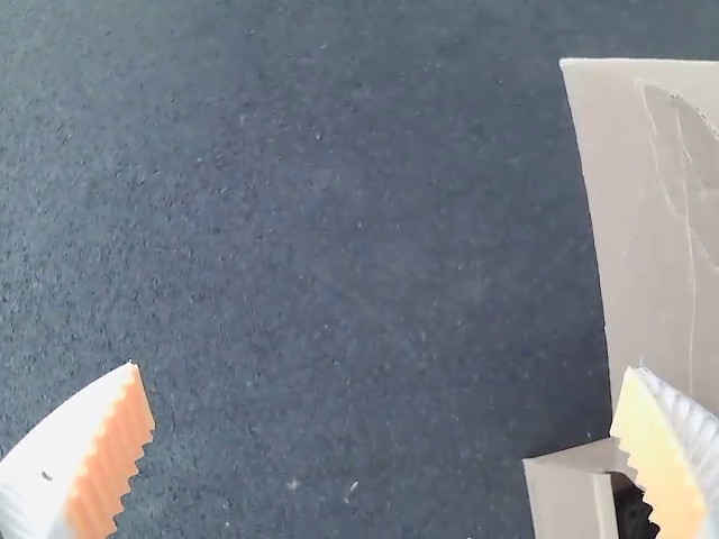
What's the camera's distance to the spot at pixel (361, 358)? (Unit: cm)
26.4 centimeters.
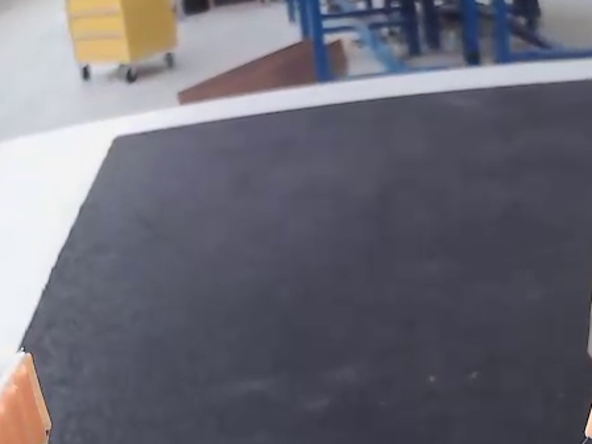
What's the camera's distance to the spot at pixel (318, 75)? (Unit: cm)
291.0 centimeters.
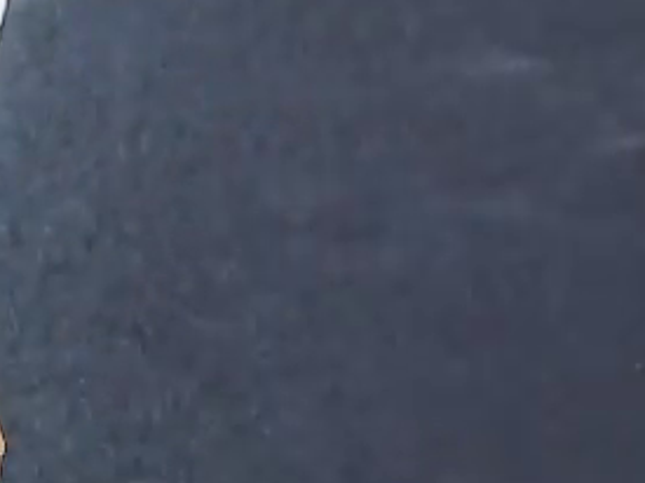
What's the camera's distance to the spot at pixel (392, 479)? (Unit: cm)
37.1 centimeters.
